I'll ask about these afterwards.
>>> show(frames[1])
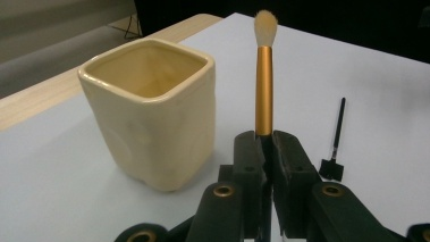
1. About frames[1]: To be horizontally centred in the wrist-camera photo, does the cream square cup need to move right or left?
right
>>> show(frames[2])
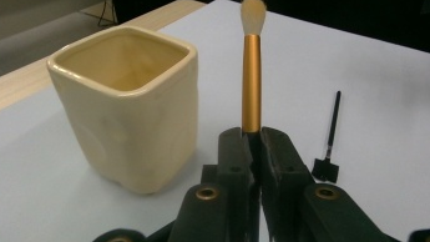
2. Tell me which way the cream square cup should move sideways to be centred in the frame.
right
